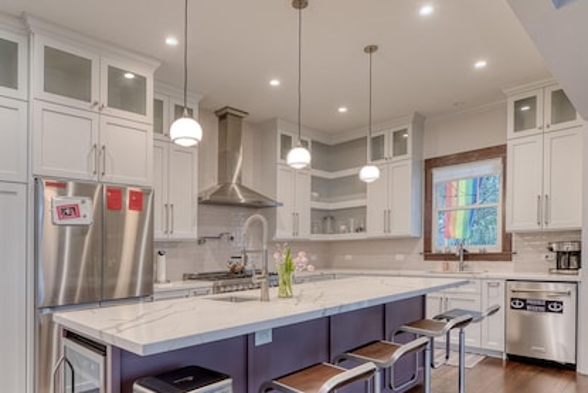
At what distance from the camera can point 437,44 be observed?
3.52 m

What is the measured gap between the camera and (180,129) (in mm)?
2349

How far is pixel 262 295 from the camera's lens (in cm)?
232

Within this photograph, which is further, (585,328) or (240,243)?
(240,243)

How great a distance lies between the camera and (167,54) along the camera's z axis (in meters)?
3.59

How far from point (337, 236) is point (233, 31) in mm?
3506

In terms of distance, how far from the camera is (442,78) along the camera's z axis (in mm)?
4248

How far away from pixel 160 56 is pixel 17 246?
1.95 metres

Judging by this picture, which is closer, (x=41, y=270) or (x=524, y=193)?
(x=41, y=270)

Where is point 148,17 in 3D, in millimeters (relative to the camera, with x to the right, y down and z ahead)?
(-1067, -1287, 3000)

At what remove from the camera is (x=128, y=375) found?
5.20 feet

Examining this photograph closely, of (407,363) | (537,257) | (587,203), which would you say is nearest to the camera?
(407,363)

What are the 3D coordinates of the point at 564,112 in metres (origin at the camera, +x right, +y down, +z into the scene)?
(2.70, -0.82, 4.32)

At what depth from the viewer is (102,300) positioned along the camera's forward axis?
3047 mm

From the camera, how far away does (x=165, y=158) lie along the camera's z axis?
4.10m

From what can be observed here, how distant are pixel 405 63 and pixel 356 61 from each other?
0.45 m

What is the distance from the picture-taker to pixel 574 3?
224cm

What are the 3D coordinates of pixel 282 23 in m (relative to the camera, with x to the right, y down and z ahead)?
(-0.09, -1.27, 3.13)

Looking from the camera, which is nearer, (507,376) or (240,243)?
(507,376)

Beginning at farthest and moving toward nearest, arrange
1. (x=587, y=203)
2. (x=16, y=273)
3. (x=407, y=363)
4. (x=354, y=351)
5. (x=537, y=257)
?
(x=537, y=257) > (x=587, y=203) > (x=407, y=363) > (x=16, y=273) > (x=354, y=351)

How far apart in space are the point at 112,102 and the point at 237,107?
1844mm

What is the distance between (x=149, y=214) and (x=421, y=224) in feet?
11.8

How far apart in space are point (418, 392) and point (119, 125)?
131 inches
